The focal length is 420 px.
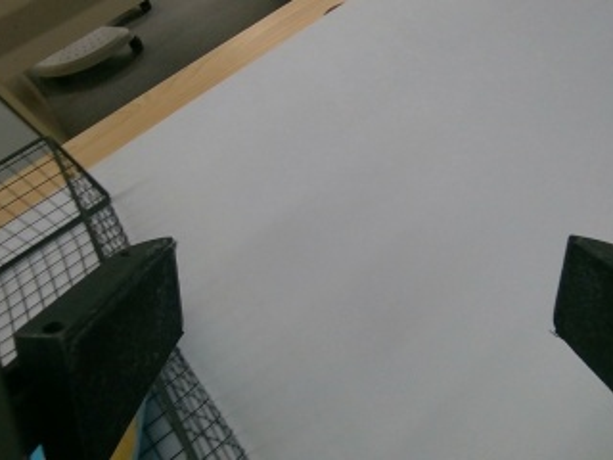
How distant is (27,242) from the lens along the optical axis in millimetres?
358

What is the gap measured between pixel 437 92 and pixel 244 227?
194 millimetres

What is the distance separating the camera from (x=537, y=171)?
0.28m

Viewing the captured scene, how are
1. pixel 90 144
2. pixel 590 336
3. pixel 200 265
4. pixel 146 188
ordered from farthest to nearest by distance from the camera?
pixel 90 144
pixel 146 188
pixel 200 265
pixel 590 336

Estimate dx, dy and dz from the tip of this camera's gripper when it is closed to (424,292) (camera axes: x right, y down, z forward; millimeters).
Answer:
(57, 31, 137)

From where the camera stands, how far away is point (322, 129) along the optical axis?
1.152 feet

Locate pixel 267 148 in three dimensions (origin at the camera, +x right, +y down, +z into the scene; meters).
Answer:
(-0.033, -0.069, 0.354)

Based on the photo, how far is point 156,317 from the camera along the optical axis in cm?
8.3

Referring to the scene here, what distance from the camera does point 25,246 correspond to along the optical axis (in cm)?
35.8

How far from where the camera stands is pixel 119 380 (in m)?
0.07

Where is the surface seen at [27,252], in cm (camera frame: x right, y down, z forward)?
(-23.2, 1.8, 35.1)

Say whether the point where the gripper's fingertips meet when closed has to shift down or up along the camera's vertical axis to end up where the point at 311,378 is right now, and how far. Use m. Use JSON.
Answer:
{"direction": "down", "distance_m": 0.079}

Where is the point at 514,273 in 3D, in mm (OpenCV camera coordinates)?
(124, 26, 242)

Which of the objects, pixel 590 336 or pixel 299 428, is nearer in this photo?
pixel 590 336

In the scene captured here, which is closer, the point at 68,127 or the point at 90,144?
the point at 90,144

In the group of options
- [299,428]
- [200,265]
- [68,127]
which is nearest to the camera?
[299,428]

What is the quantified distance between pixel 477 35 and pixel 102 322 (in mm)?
406

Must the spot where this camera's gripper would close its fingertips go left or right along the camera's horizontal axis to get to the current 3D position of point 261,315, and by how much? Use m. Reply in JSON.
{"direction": "left", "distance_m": 0.043}

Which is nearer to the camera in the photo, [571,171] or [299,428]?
[299,428]

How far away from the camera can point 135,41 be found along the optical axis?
166.5 centimetres

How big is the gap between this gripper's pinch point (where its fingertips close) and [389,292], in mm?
151

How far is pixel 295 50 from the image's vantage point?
1.392 ft

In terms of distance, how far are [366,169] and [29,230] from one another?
295 mm

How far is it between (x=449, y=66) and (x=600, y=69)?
11.4 cm

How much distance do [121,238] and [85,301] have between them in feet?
0.95

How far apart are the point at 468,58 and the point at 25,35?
3.952 feet

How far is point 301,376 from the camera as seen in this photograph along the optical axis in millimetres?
241
